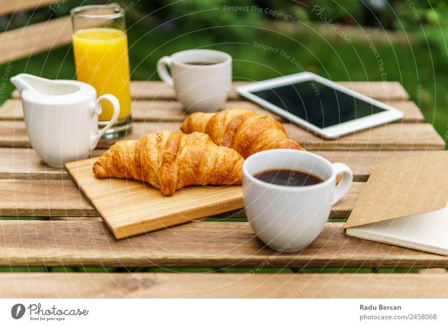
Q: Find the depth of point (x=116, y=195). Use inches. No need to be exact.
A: 28
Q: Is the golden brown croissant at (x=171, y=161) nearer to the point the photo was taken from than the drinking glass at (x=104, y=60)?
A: Yes
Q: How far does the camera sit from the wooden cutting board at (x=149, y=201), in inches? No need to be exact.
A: 28
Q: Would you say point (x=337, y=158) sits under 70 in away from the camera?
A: Yes
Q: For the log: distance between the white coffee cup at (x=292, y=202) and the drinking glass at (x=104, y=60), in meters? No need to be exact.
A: 0.31
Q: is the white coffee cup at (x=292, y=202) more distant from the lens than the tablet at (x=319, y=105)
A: No
